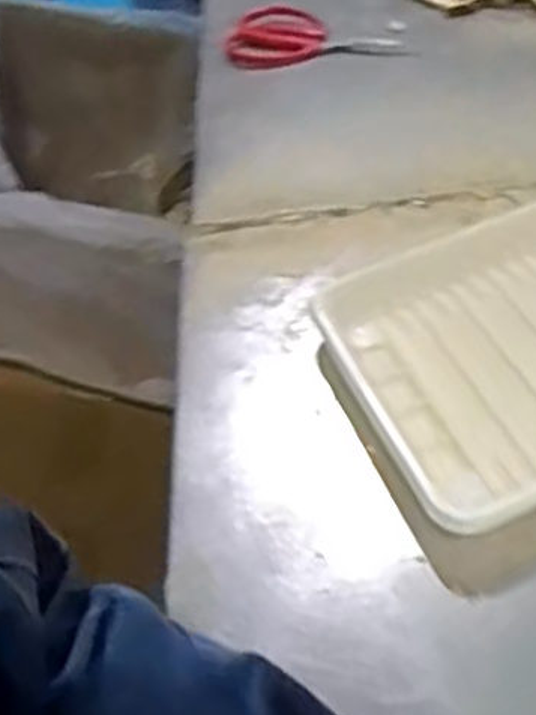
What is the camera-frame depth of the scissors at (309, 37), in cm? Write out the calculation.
Edge pixels: (227, 60), (400, 41)
Actual size parallel to the image plane ≈ 17.4 cm
Size in pixels = √((400 - 227)² + (60 - 41)²) = 174 px
Focal length ≈ 910 px
Distance = focal length · actual size / size in pixels = 910 · 17.4 / 174 = 91.0 cm
